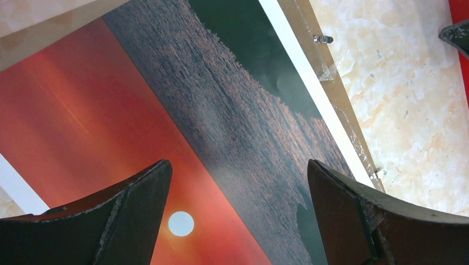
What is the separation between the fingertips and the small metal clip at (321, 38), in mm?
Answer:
Approx. 184 millimetres
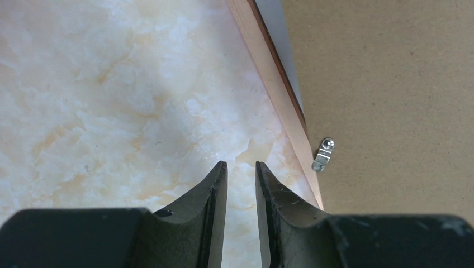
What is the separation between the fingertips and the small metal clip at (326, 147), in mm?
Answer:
Approx. 53 millimetres
